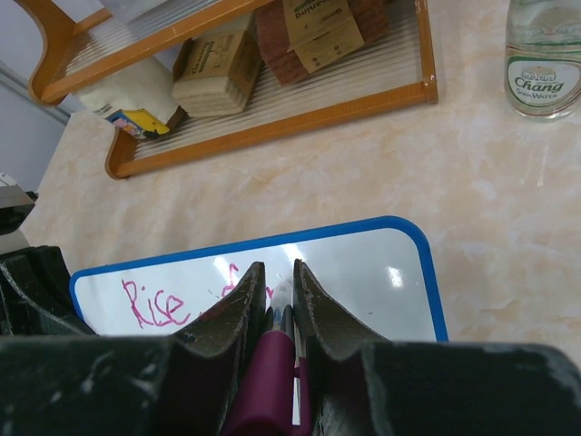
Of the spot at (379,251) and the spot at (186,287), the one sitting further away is the spot at (186,287).
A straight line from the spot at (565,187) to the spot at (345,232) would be 0.22 m long.
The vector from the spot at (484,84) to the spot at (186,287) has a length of 0.35 m.
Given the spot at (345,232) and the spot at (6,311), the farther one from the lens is the spot at (6,311).
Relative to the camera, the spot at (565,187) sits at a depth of 0.29 m.
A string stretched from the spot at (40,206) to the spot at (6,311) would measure 0.49 m.
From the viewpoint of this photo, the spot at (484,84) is 0.36 m away.
